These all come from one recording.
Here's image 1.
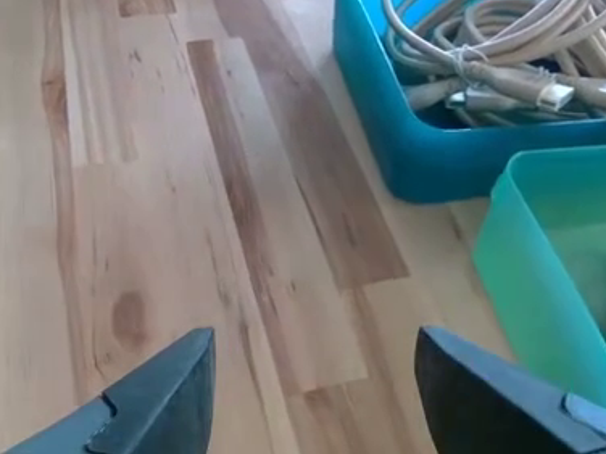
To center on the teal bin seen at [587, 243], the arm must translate right.
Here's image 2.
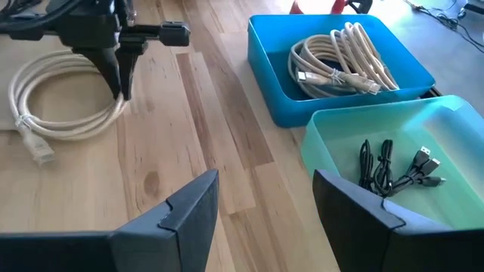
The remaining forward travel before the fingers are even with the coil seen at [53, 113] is 20.7 cm.
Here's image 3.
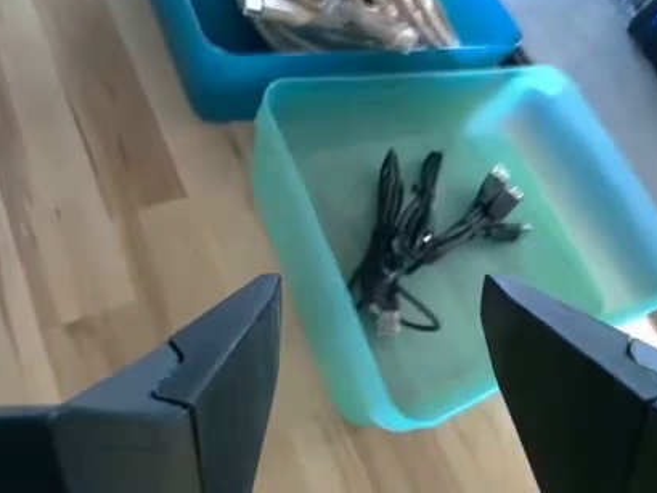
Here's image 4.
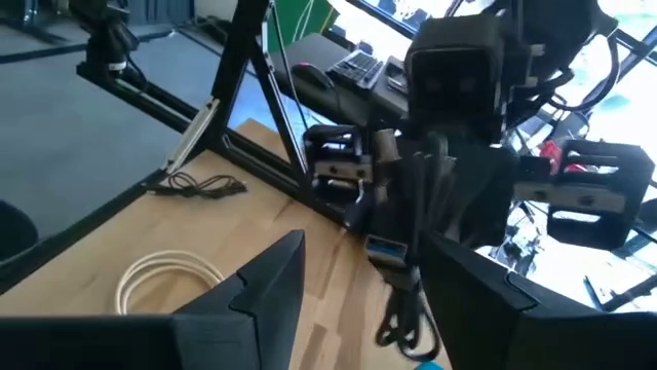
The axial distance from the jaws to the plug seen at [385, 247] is 2.2 cm.
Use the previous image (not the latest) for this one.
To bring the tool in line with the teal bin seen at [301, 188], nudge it left.
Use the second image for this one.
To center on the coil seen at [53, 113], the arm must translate left.
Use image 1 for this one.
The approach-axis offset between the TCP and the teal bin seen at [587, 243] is 20.0 cm.
